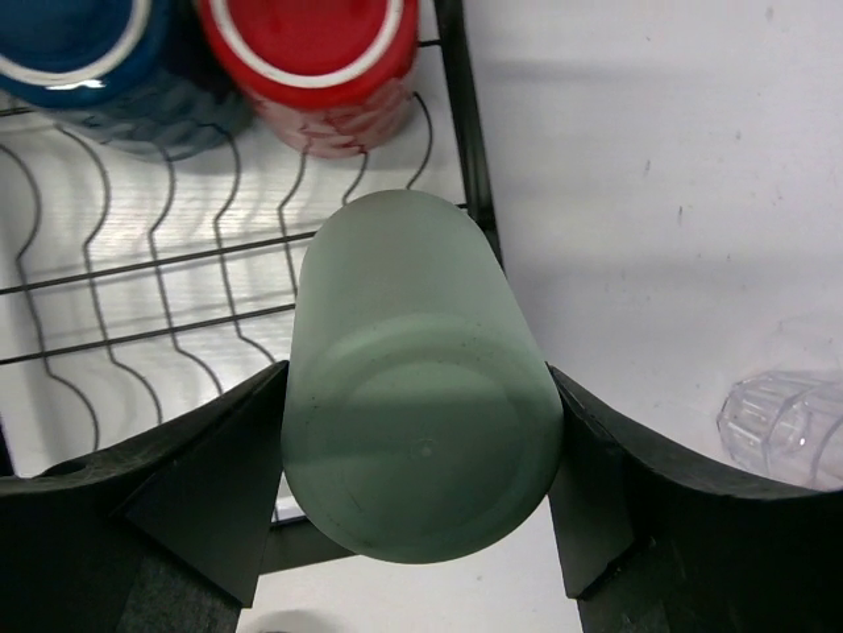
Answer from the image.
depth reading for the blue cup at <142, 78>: 194 millimetres.
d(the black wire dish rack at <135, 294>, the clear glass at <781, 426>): 378 millimetres.
